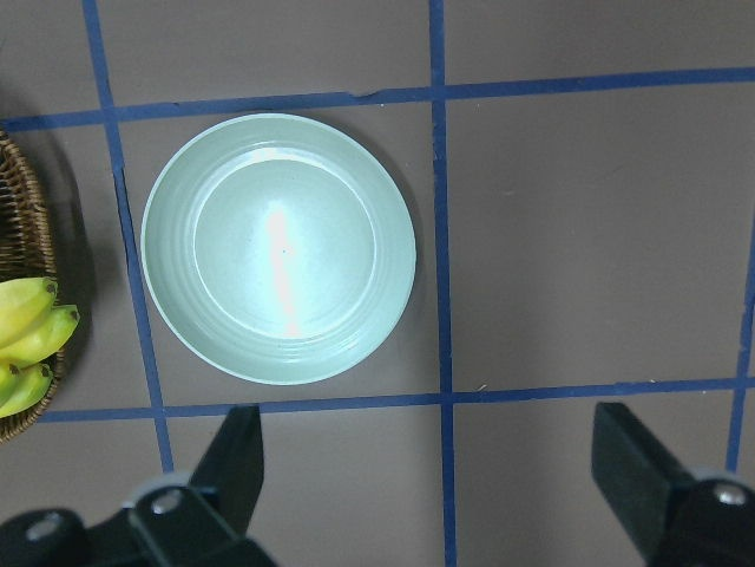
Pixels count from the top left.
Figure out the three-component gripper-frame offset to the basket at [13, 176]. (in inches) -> Left: 11.3 in, then up: 2.5 in, then forward: 9.9 in.
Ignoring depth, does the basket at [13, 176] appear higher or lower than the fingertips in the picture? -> Higher.
